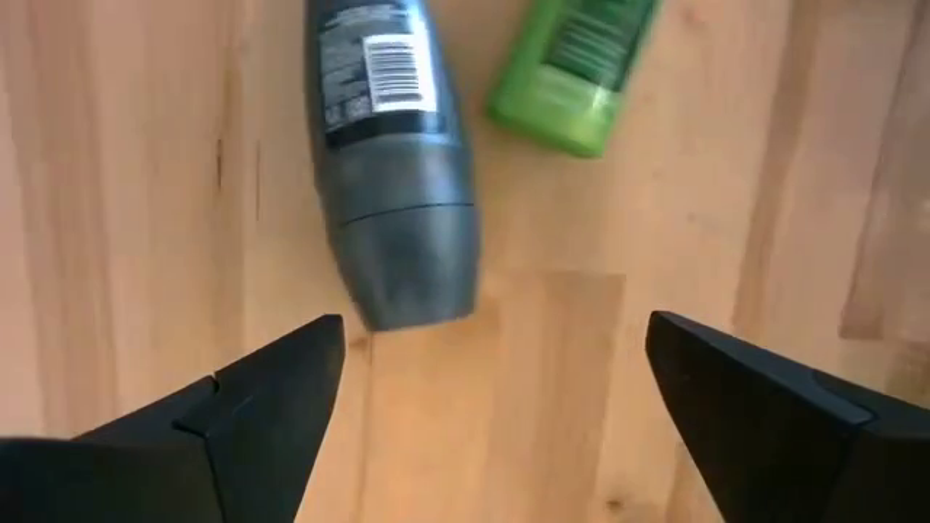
Query: Is the grey deodorant stick at (388, 154) left or right of the gripper, and by how much?
Result: Left 0.029 m.
Query: Is the green packet at (573, 64) left or right of the gripper, and by how much?
Result: Right 0.020 m.
Query: Distance from the jaw tips to the green packet at (573, 64) along the approach axis?
Result: 0.047 m.
Query: Does the TCP fall short of the grey deodorant stick at (388, 154) after 0.011 m along its heading? Write 1 for yes and 0 for no.
Result: 1
